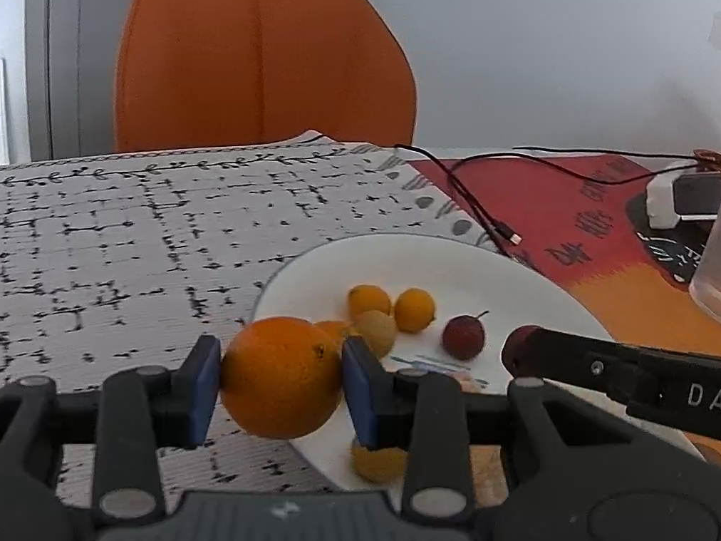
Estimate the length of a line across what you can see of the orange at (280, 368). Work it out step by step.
True span ≈ 3.3 cm
Edge pixels: (280, 317), (280, 438)
Apparent span = 438 - 317 = 121 px
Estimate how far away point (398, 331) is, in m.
0.297
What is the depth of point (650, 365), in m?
0.121
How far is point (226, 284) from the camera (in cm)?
32.0
